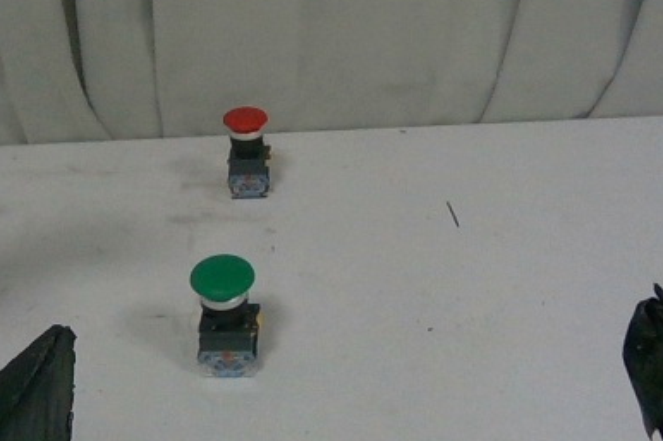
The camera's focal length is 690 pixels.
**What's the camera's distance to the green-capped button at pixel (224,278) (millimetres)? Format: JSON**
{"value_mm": 400}

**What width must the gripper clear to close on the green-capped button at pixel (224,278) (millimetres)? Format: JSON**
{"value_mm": 36}

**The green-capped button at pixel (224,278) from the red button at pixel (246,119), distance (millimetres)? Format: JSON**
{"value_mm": 215}

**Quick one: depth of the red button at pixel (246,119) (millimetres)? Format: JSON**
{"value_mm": 585}

